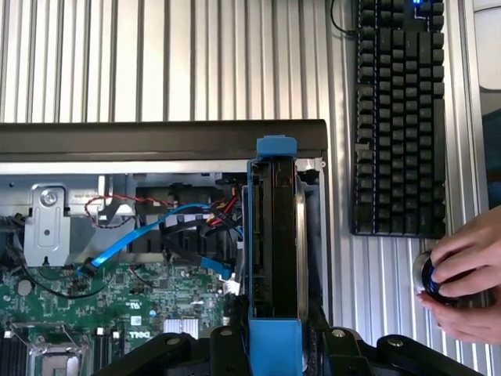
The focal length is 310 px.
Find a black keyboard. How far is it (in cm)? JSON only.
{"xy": [399, 164], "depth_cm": 40.7}
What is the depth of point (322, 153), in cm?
26.9
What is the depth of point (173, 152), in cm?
26.8
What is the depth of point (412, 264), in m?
0.429
